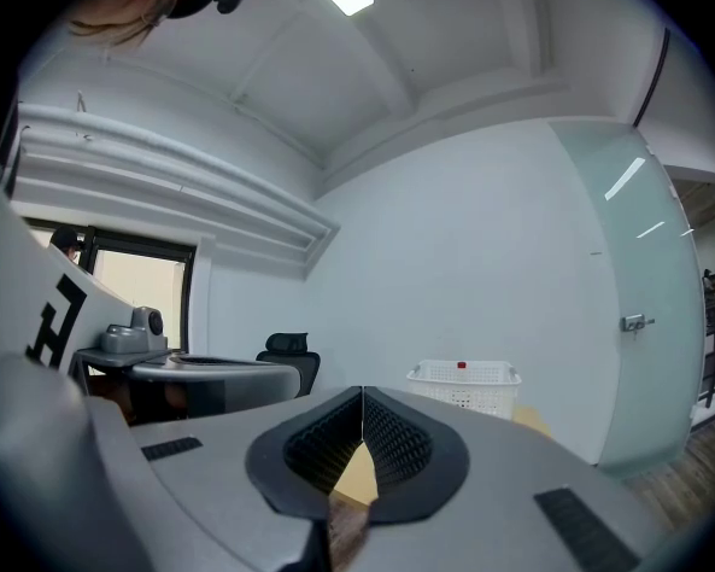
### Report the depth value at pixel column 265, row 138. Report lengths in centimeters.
Approx. 156.3 centimeters.

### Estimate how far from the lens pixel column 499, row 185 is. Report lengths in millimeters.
Approx. 941 millimeters.

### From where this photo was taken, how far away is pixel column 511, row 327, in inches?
Approx. 32.9 inches.

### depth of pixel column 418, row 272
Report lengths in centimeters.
Approx. 121.8 centimeters.

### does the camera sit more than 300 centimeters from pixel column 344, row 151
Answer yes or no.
No.

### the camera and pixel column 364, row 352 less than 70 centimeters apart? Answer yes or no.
No.

